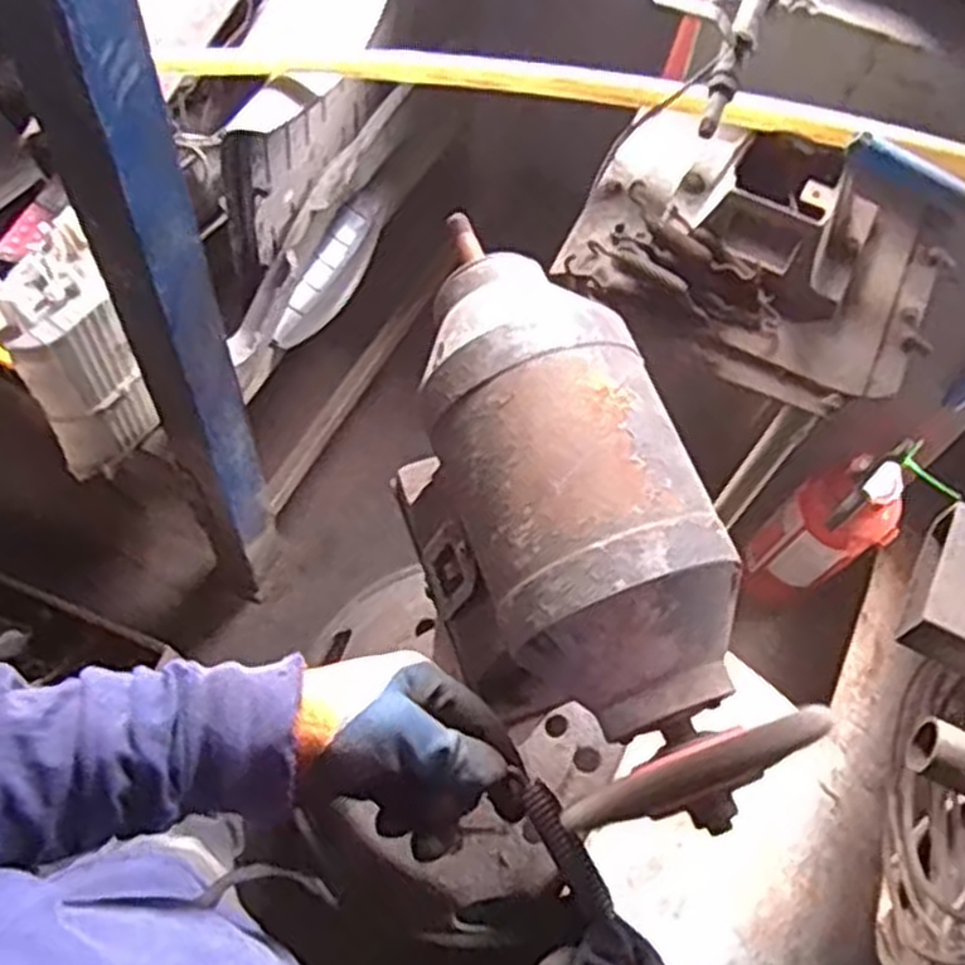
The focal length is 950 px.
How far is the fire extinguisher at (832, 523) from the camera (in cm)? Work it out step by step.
Endpoints: (743, 554), (923, 443)
Physical span ≈ 29.9 cm
Span in pixels = √((923 − 743)² + (554 − 443)²) = 211 px
Depth = focal length × physical span ÷ span in pixels = 950 × 29.9 ÷ 211 = 134.6 cm
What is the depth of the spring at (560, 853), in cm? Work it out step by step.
Endpoints: (520, 770), (602, 917)
Physical span ≈ 8.5 cm
Span in pixels = √((602 − 520)² + (917 − 770)²) = 168 px
Depth = focal length × physical span ÷ span in pixels = 950 × 8.5 ÷ 168 = 48.1 cm
